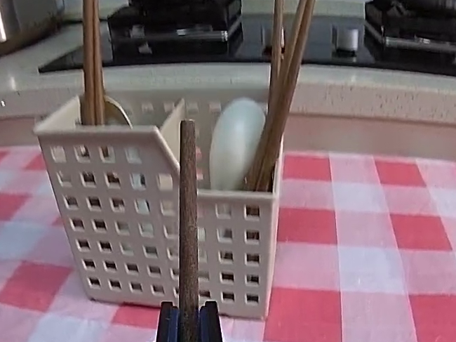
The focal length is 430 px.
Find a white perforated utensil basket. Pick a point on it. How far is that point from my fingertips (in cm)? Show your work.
Where the fingertips would meet: at (189, 331), depth: about 12.9 cm
White perforated utensil basket: at (142, 225), depth: about 27.8 cm
Forward = object depth - fingertip depth = 27.8 - 12.9 = 14.9 cm
Right of the fingertips: about -2.9 cm
Down from the fingertips: about -2.8 cm
Total distance = sqrt(forward^2 + right^2 + down^2) = sqrt(14.9^2 + (-2.9)^2 + (-2.8)^2) = 15.4 cm
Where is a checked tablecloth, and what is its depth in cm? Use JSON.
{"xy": [430, 310], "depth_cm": 28.8}
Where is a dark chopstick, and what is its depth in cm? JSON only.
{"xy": [188, 211], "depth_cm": 15.7}
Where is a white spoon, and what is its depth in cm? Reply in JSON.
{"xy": [237, 152], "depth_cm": 28.1}
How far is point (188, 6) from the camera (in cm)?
68.2
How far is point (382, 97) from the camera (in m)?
0.449
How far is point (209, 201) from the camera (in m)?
0.252
